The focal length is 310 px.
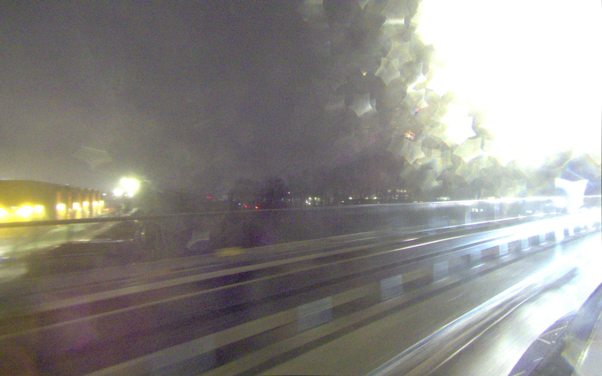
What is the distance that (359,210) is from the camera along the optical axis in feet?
25.8

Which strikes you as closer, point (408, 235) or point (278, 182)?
point (408, 235)

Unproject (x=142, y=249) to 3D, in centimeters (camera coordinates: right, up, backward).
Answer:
(-2882, -1178, -5806)

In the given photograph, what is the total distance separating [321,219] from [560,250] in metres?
5.51

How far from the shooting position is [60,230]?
398 cm

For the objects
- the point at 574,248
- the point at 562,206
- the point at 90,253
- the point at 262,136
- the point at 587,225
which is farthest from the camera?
the point at 90,253

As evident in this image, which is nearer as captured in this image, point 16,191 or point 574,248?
point 574,248

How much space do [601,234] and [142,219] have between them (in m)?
12.6

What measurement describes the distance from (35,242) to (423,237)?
8449 mm

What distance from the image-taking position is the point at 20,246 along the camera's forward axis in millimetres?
3760

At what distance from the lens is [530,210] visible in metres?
14.8

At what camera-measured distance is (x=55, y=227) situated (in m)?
3.94

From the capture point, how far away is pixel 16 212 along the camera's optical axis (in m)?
68.9

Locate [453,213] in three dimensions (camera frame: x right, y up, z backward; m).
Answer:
(5.37, -0.96, -10.70)

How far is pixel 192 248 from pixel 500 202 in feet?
180

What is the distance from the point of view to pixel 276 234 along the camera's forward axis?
79.8 meters

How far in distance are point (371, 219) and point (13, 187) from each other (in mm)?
88849

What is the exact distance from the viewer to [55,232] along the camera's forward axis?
4032 millimetres

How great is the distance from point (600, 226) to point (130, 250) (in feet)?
207

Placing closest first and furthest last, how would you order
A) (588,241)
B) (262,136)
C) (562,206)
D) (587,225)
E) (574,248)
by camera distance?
(262,136), (574,248), (588,241), (587,225), (562,206)

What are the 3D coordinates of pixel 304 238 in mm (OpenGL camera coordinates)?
(1817, -12285, -73701)

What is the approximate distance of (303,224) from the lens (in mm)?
6616
